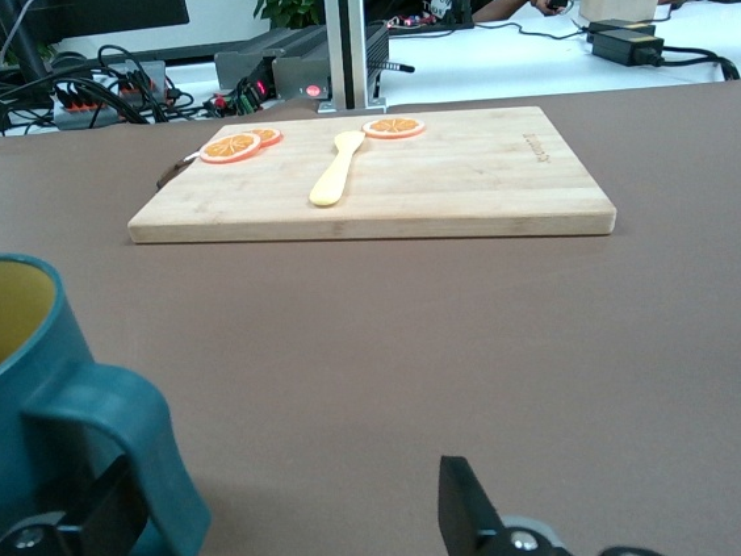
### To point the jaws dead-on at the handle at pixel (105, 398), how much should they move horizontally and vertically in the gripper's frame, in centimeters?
Left: 4.2 centimetres / up: 4.0 centimetres

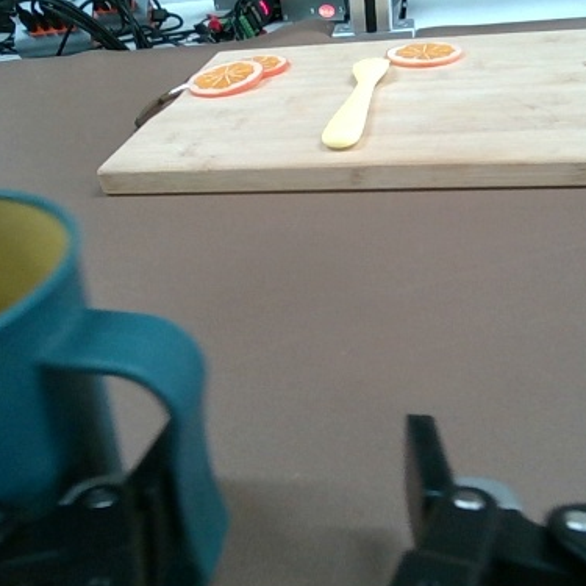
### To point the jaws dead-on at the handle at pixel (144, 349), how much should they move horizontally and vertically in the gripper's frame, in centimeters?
Left: 2.7 centimetres / up: 4.5 centimetres

